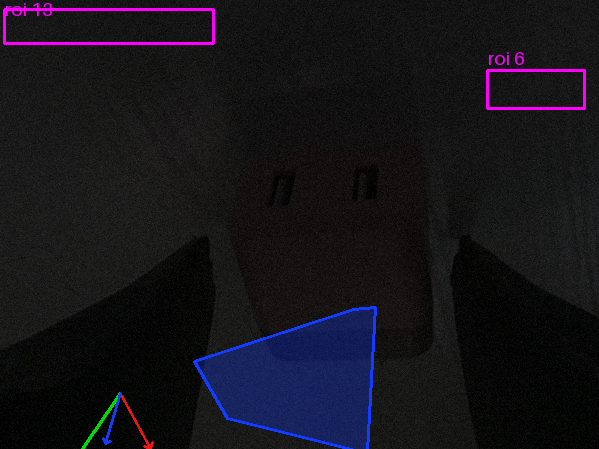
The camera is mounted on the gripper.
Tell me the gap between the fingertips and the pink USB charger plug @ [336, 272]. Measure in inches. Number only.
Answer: 0.9
